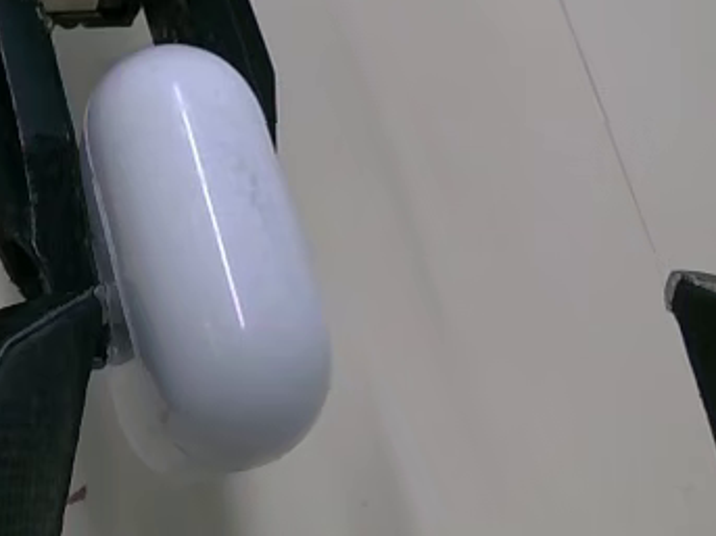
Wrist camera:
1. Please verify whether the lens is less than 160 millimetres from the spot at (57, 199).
yes
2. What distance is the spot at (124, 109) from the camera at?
approx. 9.7 centimetres
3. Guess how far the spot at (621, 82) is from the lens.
approx. 35.8 centimetres
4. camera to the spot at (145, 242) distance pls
approx. 9.1 centimetres
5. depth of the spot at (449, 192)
approx. 29.2 centimetres
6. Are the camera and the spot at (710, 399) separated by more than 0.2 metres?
no
